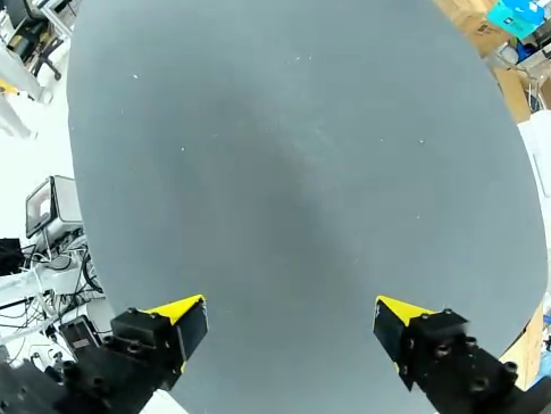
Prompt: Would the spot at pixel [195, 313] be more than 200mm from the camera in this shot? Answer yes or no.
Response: no

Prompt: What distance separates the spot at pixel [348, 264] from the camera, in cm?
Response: 23.0

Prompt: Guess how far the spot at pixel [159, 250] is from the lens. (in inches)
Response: 8.9

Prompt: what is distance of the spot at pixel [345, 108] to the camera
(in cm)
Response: 23.9

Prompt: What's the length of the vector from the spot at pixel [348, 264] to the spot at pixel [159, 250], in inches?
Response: 7.7

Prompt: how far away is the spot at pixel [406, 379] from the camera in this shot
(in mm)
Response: 61

